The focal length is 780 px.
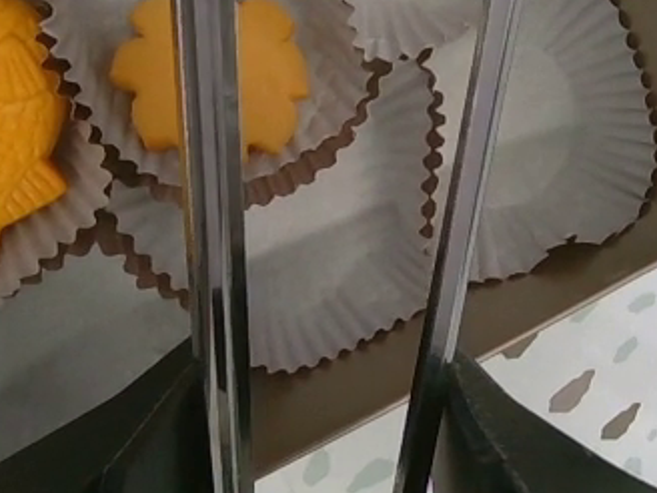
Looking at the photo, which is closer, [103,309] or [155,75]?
[155,75]

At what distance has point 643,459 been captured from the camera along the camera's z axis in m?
0.303

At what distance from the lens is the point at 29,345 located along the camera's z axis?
19.6 cm

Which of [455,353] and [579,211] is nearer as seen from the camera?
[455,353]

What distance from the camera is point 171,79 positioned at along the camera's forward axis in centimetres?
17.3

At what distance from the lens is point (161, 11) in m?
0.173

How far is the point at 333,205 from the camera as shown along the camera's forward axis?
21.1 centimetres

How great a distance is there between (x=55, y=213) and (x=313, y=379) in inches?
2.88

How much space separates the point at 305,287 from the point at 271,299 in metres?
0.010

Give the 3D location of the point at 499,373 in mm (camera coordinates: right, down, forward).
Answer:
(58, 43, 262)

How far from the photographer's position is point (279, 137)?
0.179 m

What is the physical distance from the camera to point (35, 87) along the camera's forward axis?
16.0 cm

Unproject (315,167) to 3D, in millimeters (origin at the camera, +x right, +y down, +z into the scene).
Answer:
(-3, -19, 182)

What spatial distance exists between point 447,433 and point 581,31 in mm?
134

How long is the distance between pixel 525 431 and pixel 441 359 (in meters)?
0.030

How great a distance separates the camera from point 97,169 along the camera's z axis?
6.67 inches

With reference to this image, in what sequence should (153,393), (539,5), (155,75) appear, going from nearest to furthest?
(153,393)
(155,75)
(539,5)

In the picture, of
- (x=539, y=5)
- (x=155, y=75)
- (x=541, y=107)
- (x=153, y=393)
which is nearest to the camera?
(x=153, y=393)

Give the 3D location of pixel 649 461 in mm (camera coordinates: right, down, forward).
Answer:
(127, 85, 305)

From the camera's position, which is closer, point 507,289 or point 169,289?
point 169,289

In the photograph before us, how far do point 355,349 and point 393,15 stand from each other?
84mm

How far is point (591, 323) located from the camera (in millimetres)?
268

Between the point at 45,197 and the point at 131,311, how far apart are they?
0.045 meters
